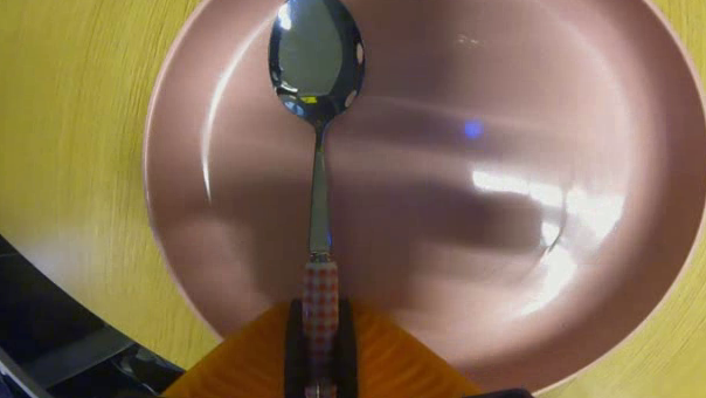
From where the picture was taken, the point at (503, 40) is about 12.6 cm away.
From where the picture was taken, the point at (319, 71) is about 13.7 cm away.
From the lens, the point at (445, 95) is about 13.7 cm away.
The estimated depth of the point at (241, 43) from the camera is 14.0 cm.
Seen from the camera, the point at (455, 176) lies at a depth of 14.4 cm.
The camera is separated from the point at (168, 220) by 15.0 cm.
